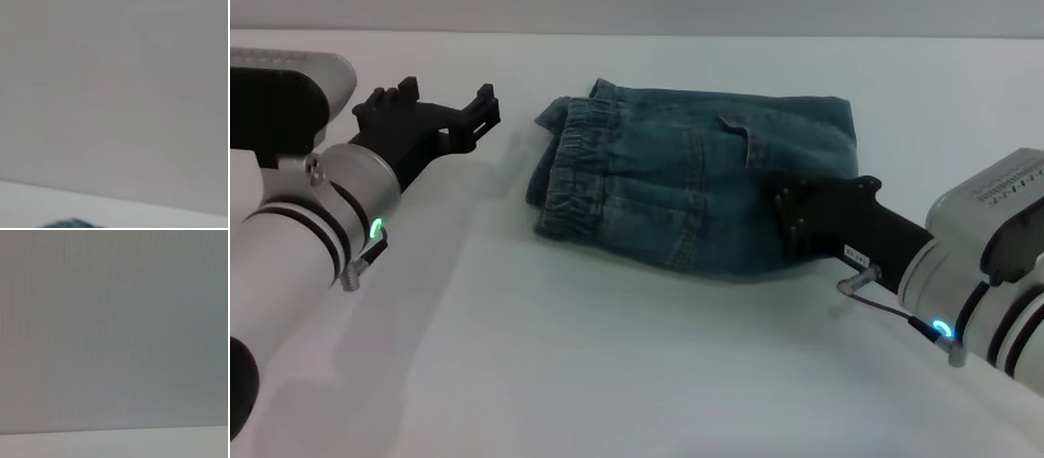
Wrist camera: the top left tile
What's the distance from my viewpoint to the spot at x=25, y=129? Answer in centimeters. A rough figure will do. 57 centimeters
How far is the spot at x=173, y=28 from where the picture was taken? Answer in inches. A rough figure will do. 17 inches
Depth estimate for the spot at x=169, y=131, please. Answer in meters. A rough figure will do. 0.46 meters
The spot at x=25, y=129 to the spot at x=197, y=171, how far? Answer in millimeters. 200 millimeters
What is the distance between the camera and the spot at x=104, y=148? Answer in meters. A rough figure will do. 0.51 meters
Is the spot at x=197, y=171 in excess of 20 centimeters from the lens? yes
